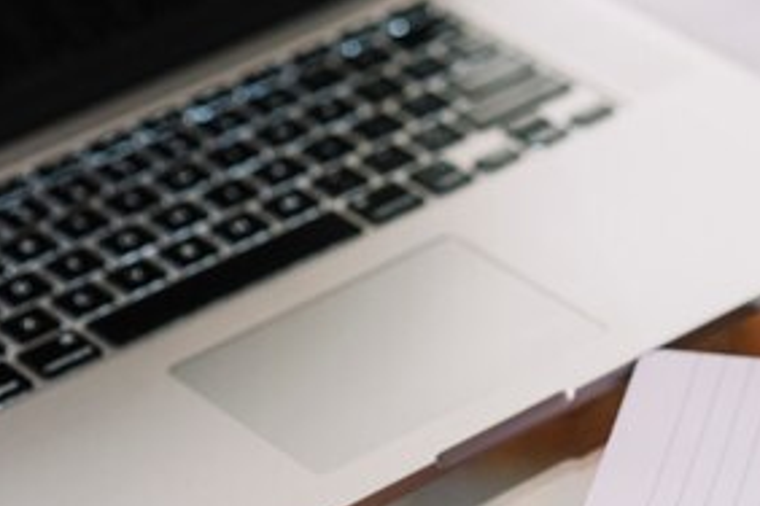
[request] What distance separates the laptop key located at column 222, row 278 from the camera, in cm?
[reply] 106.3 centimetres
